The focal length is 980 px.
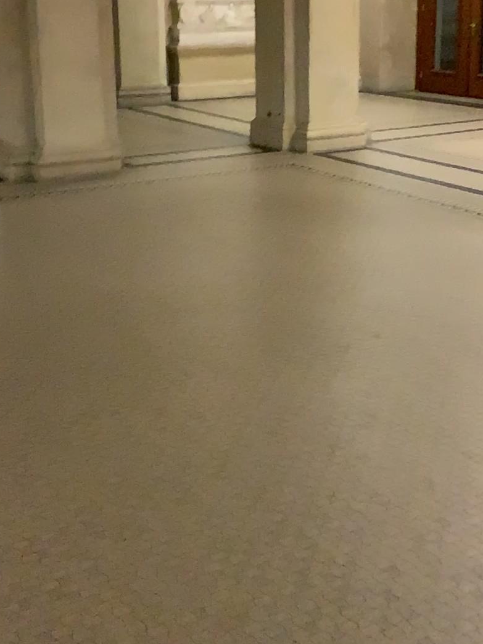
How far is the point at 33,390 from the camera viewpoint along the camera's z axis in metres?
3.85

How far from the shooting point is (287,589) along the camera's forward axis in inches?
103

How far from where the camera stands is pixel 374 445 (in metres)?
3.35

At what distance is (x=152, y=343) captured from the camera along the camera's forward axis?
428cm

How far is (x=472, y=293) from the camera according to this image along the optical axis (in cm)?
486

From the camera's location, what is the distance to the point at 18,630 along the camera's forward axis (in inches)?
97.8

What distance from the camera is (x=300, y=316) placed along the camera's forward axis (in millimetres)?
4582

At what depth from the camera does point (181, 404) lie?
12.1ft

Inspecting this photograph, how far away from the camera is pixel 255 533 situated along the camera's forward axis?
285 cm

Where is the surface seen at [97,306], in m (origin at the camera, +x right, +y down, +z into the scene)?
(-0.69, -0.07, 4.76)

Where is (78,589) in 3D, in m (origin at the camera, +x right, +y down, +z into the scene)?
(-0.41, 0.68, 2.64)
